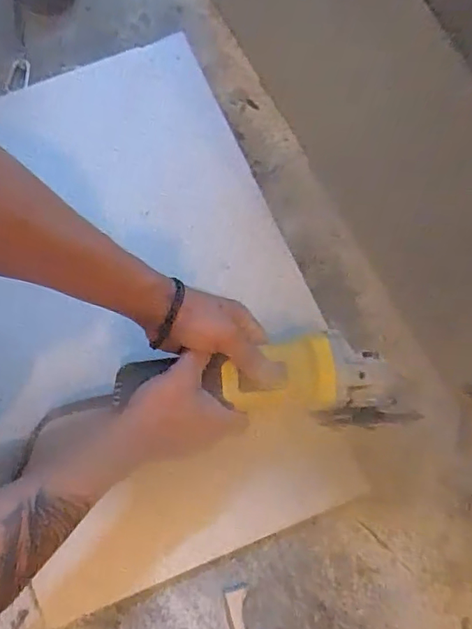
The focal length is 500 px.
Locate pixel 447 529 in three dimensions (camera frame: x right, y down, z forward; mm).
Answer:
(221, 228, 529)

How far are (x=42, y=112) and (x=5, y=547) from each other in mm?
529

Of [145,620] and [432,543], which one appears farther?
[432,543]

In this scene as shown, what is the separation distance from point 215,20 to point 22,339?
0.488 meters

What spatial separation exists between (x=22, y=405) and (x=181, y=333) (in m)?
0.215

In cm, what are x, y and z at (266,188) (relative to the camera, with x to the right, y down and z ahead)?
(3.3, -15.1, 65.0)

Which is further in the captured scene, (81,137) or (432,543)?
(81,137)

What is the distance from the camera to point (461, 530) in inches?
21.01

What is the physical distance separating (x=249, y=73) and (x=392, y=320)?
36.3 centimetres

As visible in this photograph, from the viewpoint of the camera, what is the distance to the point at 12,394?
0.520m

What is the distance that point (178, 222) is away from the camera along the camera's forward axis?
0.610m

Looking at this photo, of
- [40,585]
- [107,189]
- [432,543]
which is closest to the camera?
[40,585]

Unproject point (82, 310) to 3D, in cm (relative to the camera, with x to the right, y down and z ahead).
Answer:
(-17.2, -0.4, 54.2)

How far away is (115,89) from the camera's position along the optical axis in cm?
65.8

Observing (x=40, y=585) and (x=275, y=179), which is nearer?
(x=40, y=585)

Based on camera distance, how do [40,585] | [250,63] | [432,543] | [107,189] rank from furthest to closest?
1. [250,63]
2. [107,189]
3. [432,543]
4. [40,585]

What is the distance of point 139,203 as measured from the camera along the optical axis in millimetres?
612

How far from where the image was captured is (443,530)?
0.527m

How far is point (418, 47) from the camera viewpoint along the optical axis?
567 mm

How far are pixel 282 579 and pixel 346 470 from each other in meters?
0.131

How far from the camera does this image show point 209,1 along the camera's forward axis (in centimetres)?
71.5

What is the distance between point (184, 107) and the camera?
2.171ft

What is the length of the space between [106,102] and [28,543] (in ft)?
1.765
